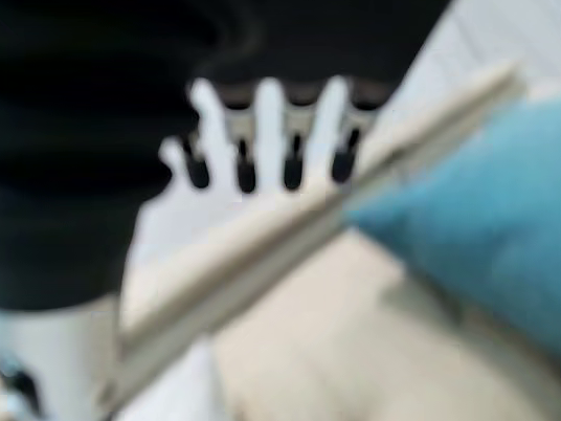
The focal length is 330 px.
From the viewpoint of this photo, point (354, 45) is eight centimetres away.
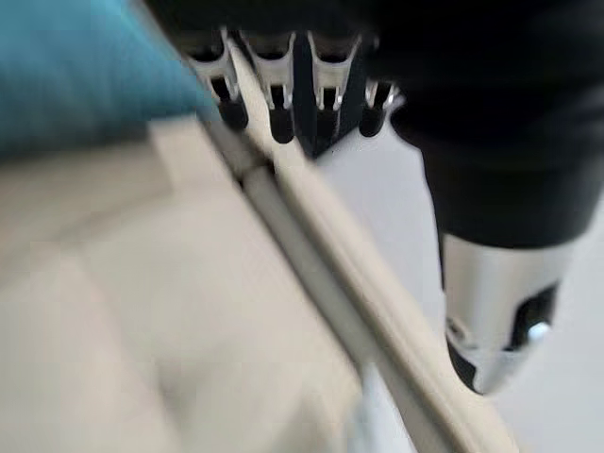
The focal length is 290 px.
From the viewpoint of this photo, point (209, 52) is twelve centimetres away.
